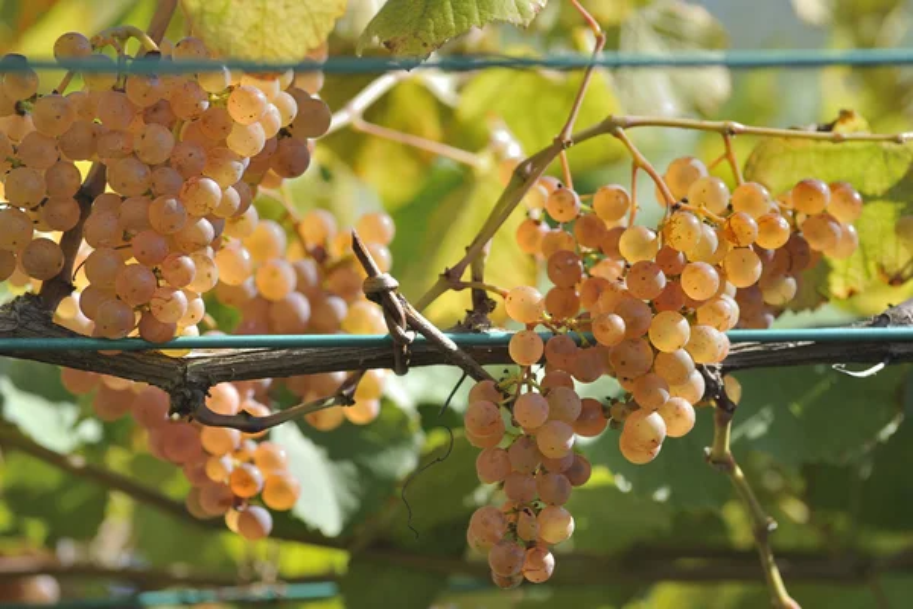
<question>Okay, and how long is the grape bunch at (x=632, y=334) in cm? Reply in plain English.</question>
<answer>Probably 17.1 cm.</answer>
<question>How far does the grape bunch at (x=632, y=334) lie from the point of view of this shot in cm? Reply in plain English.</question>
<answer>I'd estimate 60.9 cm.</answer>
